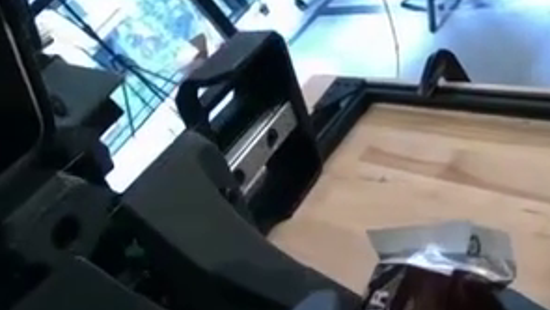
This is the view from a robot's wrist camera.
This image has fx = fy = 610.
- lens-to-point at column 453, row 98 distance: 0.688 m
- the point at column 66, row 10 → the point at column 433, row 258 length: 3.456 m
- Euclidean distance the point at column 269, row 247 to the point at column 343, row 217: 0.560 m
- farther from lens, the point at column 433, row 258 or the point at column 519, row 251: the point at column 519, row 251
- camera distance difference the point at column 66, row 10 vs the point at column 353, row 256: 2.677 m
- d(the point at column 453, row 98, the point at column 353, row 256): 0.222 m
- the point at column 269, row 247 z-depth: 0.132 m
